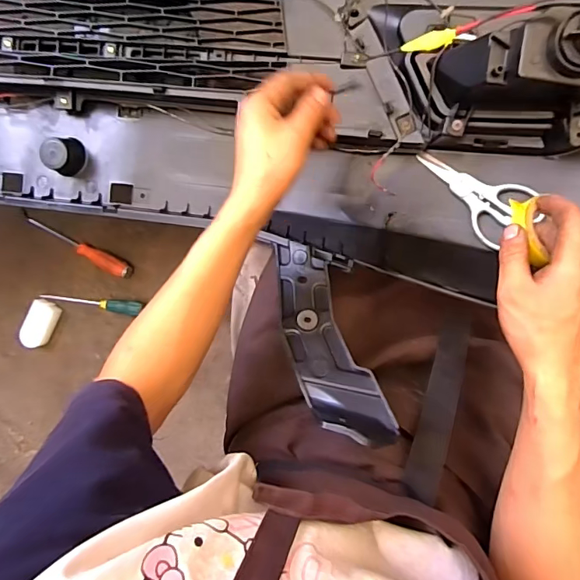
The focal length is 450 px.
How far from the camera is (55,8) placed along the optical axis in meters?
0.59

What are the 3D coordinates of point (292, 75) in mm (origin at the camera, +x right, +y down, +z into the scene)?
(2, -191, 403)

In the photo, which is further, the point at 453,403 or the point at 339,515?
the point at 453,403

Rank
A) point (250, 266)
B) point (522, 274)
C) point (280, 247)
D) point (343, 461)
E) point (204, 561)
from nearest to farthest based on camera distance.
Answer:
point (204, 561)
point (522, 274)
point (343, 461)
point (280, 247)
point (250, 266)

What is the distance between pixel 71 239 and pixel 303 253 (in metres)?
0.66

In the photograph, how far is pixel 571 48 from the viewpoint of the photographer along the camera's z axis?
1.215 ft

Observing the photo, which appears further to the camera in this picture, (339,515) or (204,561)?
(339,515)

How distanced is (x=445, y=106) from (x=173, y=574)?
1.621 feet

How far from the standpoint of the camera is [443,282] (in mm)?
555

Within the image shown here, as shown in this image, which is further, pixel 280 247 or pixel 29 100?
pixel 29 100

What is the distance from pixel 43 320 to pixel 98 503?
2.676 feet

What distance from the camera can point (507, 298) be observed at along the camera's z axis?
1.230 feet

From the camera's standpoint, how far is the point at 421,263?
0.56 meters

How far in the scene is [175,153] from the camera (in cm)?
62.6

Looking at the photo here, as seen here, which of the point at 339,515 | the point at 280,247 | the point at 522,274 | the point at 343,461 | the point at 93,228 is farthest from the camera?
the point at 93,228

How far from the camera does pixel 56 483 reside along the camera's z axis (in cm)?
26.0

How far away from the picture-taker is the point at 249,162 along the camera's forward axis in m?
0.39

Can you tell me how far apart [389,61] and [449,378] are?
1.191ft

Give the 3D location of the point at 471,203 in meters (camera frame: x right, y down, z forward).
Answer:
(0.208, -0.099, 0.519)

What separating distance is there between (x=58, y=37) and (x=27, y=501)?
1.922 feet

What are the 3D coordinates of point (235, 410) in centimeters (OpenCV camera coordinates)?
(-6.5, 14.4, 53.9)

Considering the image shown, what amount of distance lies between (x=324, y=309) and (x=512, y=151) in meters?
0.27

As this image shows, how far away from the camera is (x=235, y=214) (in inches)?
15.18
